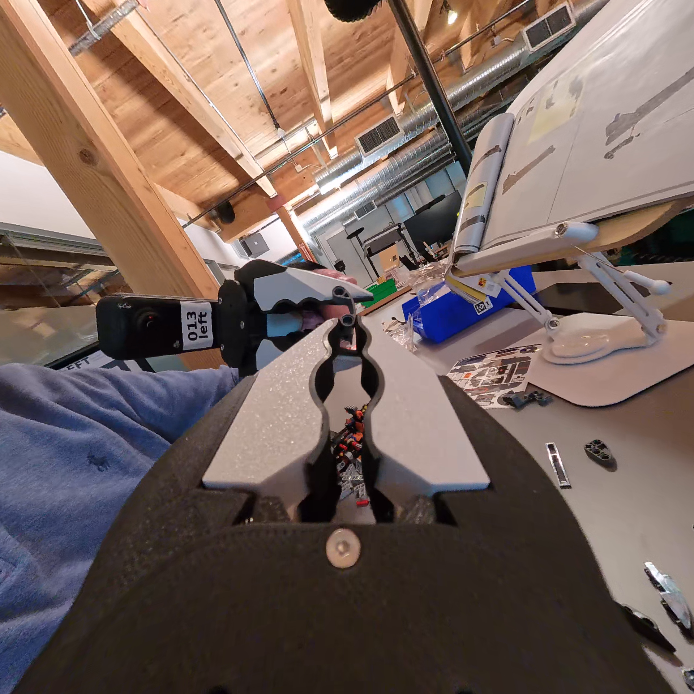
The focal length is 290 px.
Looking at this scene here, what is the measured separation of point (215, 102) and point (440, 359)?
4.07 m

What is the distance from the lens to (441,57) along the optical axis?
11.956 feet

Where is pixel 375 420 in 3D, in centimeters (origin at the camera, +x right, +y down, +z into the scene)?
(0.8, 2.0, 7.8)

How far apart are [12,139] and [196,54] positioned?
5.374 feet

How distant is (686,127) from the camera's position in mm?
199

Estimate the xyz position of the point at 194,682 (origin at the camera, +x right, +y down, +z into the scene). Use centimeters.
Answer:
(-1.9, 4.2, 3.7)

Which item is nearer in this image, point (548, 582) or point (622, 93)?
point (548, 582)

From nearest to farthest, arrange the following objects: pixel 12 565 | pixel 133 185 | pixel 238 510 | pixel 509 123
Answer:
pixel 238 510, pixel 12 565, pixel 509 123, pixel 133 185

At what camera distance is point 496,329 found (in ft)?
1.99

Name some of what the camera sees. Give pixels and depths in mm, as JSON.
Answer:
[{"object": "table", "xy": [563, 424], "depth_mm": 298}, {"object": "open instruction book", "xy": [586, 142], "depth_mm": 273}, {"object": "sticker sheet", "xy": [492, 372], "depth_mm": 455}]

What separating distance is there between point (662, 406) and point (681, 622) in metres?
0.18

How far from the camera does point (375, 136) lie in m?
4.41

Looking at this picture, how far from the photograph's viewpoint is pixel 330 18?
9.825 ft

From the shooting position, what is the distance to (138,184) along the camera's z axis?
0.86 meters

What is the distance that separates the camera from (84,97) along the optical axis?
0.82 meters

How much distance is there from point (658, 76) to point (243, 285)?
0.36m

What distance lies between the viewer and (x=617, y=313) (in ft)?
1.41

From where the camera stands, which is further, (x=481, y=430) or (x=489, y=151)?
(x=489, y=151)
